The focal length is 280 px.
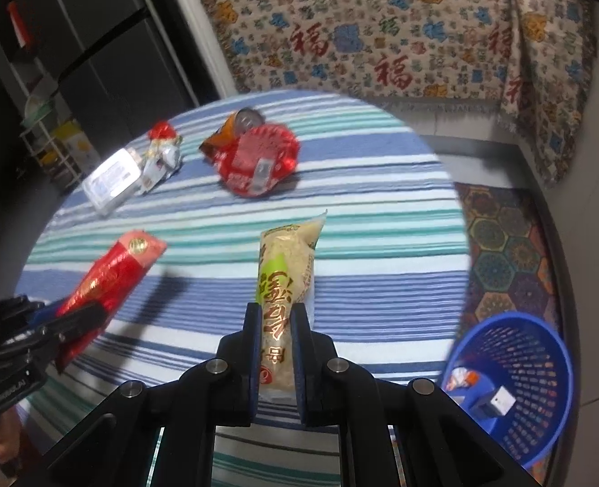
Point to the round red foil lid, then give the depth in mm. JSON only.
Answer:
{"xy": [260, 159], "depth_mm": 257}

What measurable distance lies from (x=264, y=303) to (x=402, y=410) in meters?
0.07

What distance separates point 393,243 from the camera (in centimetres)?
19.5

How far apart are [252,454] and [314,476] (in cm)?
3.6

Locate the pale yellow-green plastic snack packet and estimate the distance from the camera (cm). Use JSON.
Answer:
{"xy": [287, 276], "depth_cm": 11.9}

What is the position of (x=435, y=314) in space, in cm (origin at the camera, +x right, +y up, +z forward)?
(8.4, -4.4, 15.4)

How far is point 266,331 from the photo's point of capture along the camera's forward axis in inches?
4.36

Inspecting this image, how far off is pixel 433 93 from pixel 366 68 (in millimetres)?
227

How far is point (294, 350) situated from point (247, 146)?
221 mm

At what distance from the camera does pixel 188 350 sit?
165 mm

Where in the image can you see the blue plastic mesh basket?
(515,375)

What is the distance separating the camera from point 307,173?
10.52 inches

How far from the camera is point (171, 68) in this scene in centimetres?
77.9

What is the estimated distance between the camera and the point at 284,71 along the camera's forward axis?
2.577ft

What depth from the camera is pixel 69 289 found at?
0.745 feet

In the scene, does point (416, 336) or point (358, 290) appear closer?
point (416, 336)

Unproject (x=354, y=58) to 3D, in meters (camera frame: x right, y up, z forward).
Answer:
(0.181, 0.554, 0.698)

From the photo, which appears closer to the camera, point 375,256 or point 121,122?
point 375,256

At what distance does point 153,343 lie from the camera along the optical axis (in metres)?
0.17

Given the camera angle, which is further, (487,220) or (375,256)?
(487,220)
